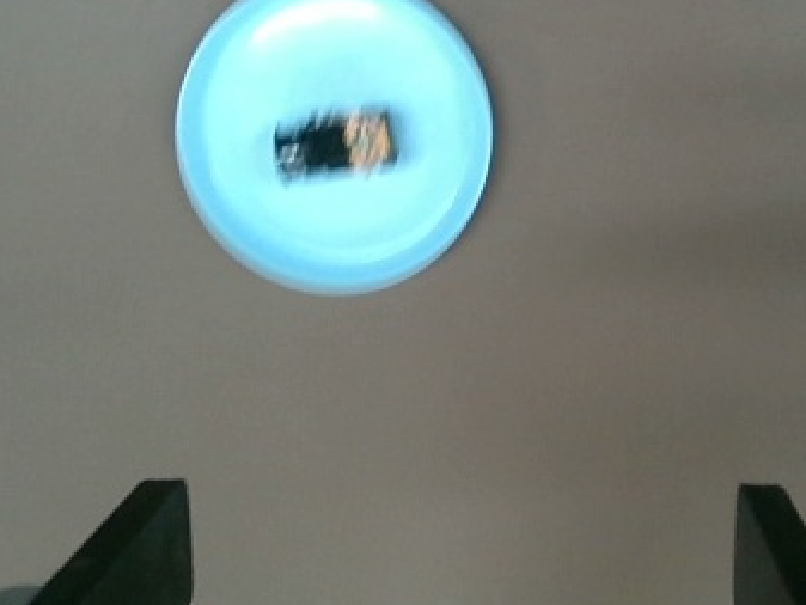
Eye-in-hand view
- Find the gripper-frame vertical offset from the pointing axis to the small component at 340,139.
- 5.5 cm up
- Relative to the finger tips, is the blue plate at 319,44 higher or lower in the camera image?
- higher
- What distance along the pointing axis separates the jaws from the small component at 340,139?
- 39.1 cm
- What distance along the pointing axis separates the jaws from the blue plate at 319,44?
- 38.8 cm
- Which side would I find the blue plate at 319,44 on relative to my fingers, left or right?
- left
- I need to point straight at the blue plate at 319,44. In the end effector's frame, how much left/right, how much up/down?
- 10.8 cm left, 11.1 cm up
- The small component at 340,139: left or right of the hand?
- left
